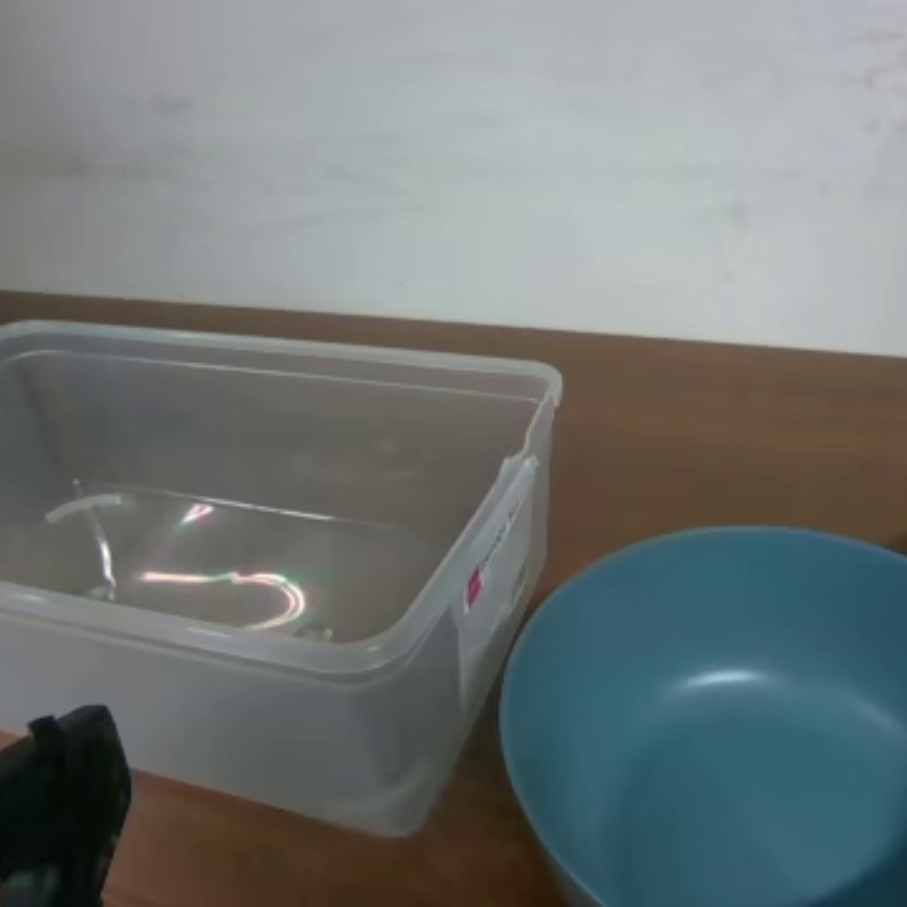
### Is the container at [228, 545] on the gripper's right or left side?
left

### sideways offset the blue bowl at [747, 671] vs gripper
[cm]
8.6 to the right

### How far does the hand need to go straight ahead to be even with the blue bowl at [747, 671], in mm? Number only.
178

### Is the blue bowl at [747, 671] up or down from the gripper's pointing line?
down

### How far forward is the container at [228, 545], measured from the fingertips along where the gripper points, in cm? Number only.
29.2

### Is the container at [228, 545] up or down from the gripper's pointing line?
down

